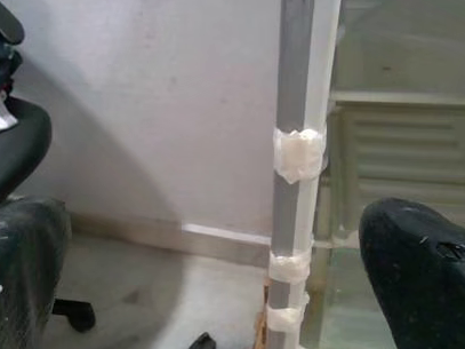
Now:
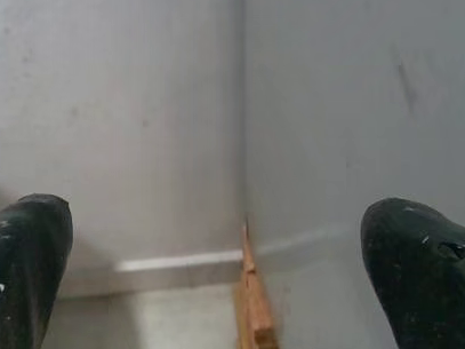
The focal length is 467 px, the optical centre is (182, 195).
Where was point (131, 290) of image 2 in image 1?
[189, 251]
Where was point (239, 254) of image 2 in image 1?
hidden
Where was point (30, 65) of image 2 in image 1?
[150, 41]
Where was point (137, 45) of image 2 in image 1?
[225, 38]
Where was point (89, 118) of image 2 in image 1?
[183, 89]
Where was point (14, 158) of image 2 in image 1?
[125, 109]
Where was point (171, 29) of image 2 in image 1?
[251, 30]
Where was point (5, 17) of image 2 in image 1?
[141, 4]
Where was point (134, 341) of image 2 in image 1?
[177, 287]
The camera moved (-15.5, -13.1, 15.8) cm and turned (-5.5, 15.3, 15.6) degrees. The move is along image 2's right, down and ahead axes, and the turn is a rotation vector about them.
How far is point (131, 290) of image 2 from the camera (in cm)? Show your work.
In image 1: (189, 251)
Lens distortion: small
Without the rotation = (189, 251) rotated by (5.5, -15.3, -15.6) degrees = (73, 220)
Disparity in y = 220 - 290 = -70 px
Pixels from centre = 220 - 195 = 25 px
Depth = (focal length * move down - pixels from centre * move ahead) / disparity = (467 * (-13.1) - 25 * 15.8) / (-70) = (-6117.7 - 395) / (-70) = -6512.7 / (-70) = 93.0 cm
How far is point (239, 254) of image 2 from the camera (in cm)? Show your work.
In image 1: hidden, so can't triangulate
Depth ~ 85.5 cm
